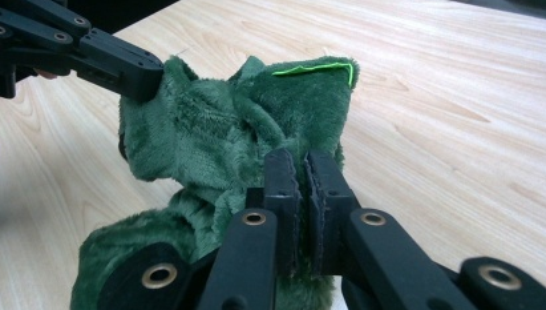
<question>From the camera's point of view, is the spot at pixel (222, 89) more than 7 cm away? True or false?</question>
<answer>true</answer>
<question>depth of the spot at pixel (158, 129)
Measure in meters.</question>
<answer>0.158 m.</answer>
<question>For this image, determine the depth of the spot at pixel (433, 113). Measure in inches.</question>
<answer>Around 10.0 in.</answer>
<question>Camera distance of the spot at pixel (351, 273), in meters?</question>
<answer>0.072 m or so.</answer>
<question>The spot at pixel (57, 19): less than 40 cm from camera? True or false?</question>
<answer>true</answer>
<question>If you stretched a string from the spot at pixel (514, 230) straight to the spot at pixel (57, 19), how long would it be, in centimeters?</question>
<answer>roughly 29.0 cm</answer>
